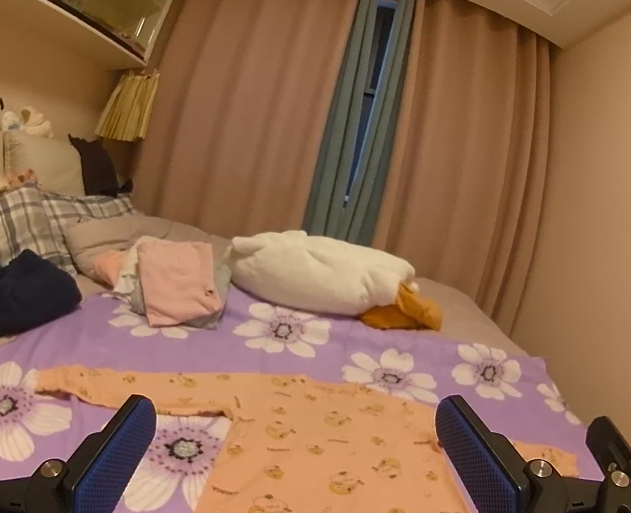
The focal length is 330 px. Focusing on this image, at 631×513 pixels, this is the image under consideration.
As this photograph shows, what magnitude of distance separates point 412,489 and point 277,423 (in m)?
0.250

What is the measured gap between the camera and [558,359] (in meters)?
1.337

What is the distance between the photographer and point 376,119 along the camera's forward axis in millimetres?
1737

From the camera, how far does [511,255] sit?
1.824 m

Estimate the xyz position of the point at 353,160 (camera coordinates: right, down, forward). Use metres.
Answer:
(0.210, -0.532, 1.794)

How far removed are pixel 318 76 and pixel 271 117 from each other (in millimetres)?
373

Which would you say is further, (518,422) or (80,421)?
(518,422)

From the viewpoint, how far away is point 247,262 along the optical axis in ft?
3.247

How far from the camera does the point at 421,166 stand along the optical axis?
1.769m

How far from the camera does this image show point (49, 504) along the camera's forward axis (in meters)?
0.041

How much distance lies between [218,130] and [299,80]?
0.554m

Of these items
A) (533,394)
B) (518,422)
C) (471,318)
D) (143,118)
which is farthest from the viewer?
(143,118)

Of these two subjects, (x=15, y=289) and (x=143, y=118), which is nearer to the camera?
(x=15, y=289)

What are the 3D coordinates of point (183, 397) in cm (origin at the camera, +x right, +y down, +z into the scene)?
(-22.7, 23.8, 50.7)

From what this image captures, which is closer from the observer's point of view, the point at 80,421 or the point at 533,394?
the point at 80,421

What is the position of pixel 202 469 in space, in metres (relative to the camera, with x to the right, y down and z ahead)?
(-0.154, 0.286, 0.372)

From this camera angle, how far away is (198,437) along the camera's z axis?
0.434m

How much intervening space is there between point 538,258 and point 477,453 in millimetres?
2129

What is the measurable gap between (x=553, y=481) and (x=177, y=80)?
2268 millimetres

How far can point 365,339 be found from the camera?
910 millimetres

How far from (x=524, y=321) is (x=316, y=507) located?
6.221ft

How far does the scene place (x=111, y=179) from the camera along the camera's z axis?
1.580 m

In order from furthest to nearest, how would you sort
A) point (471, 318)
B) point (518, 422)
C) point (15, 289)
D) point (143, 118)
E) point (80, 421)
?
point (143, 118)
point (471, 318)
point (518, 422)
point (15, 289)
point (80, 421)
